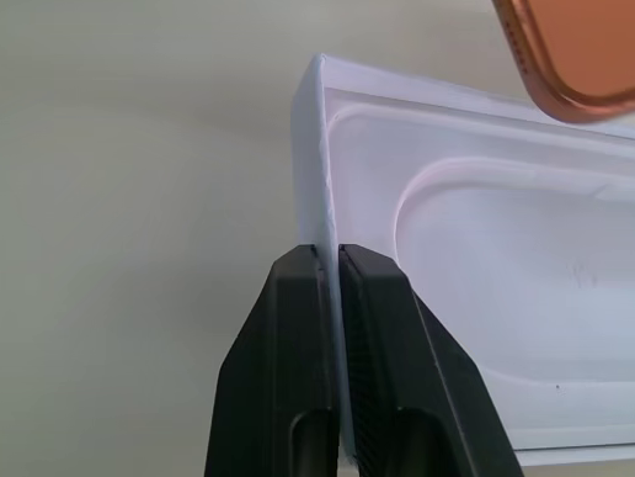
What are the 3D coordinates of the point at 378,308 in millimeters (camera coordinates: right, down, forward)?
(9, 10, 71)

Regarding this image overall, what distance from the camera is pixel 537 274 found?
128 millimetres

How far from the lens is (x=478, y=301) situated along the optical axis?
11.7 centimetres

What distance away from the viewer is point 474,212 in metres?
0.129

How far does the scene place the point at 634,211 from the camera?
0.504 ft

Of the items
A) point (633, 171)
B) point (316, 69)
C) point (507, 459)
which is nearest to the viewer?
point (507, 459)

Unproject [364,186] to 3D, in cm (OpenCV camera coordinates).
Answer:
(1.1, -1.2, 11.4)

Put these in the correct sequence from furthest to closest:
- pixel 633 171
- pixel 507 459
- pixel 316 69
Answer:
pixel 633 171, pixel 316 69, pixel 507 459

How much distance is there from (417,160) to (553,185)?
4.6cm

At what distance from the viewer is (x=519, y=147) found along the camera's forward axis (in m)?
0.135

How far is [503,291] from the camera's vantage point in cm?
12.1

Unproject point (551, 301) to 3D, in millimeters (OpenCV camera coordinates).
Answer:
(59, 16, 126)

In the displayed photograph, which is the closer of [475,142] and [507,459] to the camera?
[507,459]

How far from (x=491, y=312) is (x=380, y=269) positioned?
5.0 cm

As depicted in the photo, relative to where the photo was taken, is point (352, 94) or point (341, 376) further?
point (352, 94)

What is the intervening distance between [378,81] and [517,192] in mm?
51

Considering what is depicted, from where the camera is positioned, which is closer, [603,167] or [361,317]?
[361,317]

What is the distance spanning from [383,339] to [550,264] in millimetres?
84

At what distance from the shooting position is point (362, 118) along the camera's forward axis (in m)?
0.120

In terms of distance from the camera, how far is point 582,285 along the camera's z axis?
5.23 inches

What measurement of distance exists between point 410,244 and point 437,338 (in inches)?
1.98

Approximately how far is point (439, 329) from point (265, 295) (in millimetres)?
26

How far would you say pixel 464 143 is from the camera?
12.9 centimetres
